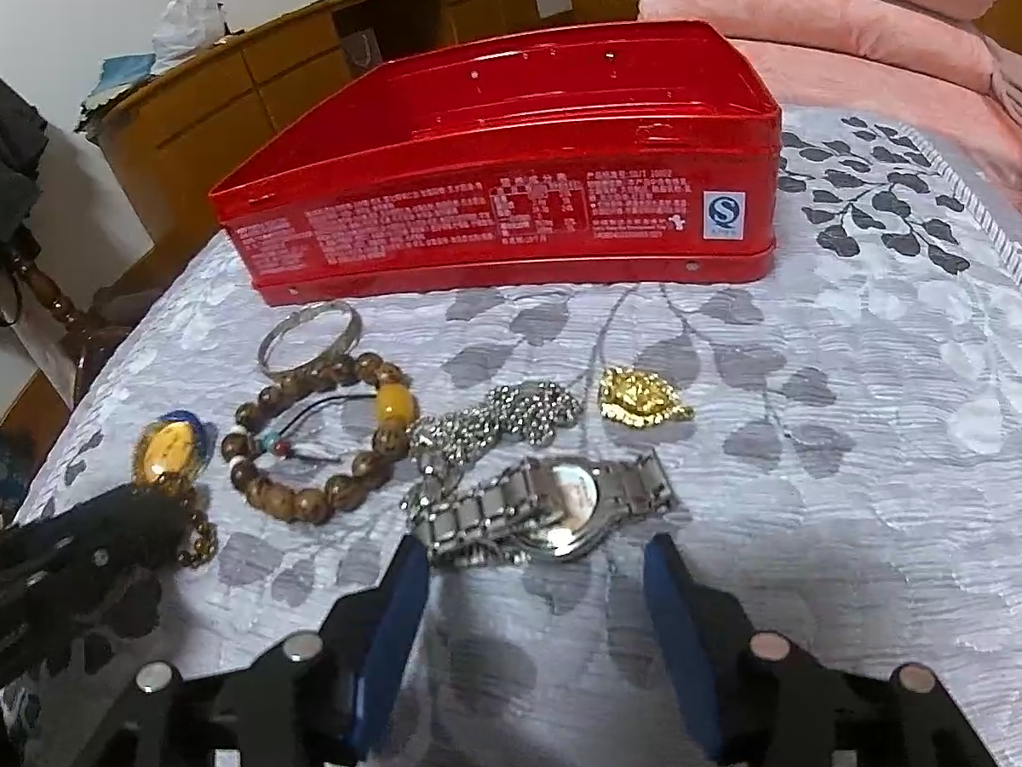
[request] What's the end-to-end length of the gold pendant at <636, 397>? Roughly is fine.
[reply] 3 centimeters
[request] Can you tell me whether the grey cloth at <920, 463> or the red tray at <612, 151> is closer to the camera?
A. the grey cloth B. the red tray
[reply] A.
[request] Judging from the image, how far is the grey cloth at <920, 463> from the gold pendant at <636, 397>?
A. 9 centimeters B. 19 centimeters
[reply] A.
